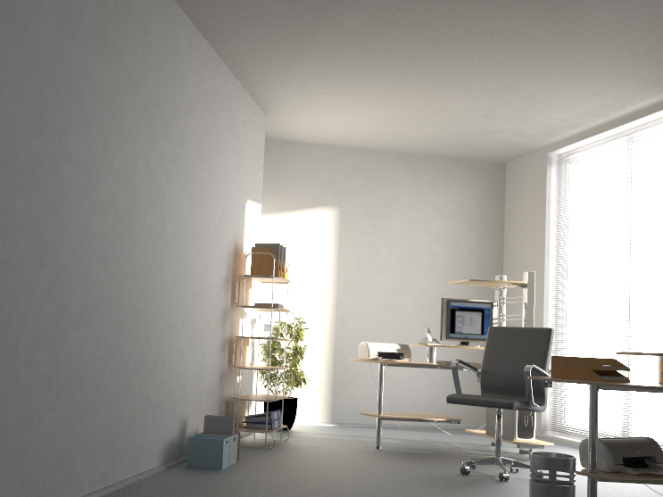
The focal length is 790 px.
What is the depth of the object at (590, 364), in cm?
412.8
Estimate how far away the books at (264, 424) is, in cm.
660.3
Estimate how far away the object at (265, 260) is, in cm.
665.5
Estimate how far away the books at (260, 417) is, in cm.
661.0
